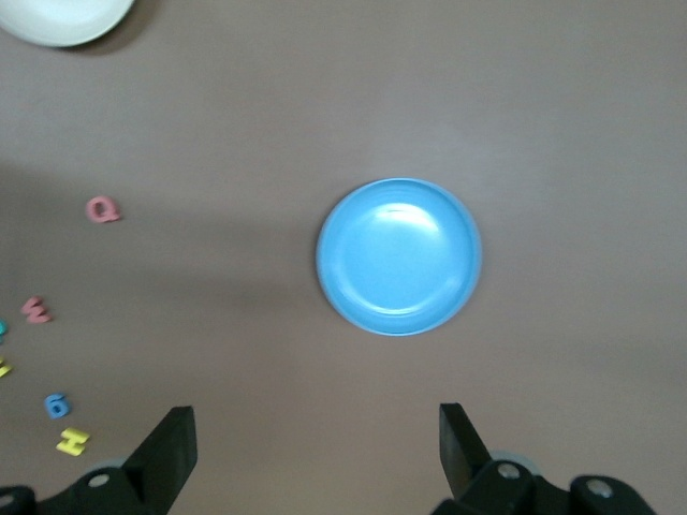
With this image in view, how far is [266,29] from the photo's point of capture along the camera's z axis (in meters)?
0.490

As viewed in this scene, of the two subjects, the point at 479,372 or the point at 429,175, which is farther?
the point at 479,372

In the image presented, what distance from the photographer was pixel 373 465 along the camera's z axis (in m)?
0.581

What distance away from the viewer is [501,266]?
535 millimetres

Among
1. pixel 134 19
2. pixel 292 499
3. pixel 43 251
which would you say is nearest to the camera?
pixel 134 19

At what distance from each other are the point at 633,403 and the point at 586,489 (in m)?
0.599

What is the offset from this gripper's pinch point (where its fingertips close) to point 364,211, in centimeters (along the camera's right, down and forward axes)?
(3.4, -11.8, 35.0)

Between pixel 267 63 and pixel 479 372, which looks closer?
pixel 267 63

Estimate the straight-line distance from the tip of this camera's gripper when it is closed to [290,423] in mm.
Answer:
445

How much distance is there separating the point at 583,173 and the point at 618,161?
0.046m

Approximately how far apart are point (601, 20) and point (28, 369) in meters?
0.856

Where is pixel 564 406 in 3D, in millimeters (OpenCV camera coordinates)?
(300, 202, 566)

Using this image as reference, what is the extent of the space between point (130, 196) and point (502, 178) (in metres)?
0.469

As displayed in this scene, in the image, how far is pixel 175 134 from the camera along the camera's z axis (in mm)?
510

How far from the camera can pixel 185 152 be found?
51.3cm

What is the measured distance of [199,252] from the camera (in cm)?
53.3

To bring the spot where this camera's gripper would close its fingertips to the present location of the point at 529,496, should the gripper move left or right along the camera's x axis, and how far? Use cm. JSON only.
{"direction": "right", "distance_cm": 5.4}

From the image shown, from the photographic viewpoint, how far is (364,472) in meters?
0.583

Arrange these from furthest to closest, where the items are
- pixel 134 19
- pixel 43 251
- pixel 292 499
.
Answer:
pixel 292 499 > pixel 43 251 > pixel 134 19

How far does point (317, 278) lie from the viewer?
538 mm

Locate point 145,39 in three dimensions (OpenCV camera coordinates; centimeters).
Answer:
(-24.0, -26.3, 49.2)

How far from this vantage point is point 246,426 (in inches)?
22.50

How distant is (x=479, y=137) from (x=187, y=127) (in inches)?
14.16

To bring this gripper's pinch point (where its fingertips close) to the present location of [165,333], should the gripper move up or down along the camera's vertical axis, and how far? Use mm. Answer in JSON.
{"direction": "down", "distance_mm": 39}

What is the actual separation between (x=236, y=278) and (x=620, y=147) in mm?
511

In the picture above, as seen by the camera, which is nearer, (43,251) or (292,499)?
(43,251)

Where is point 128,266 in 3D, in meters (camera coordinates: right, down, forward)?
(-0.282, 0.010, 0.536)
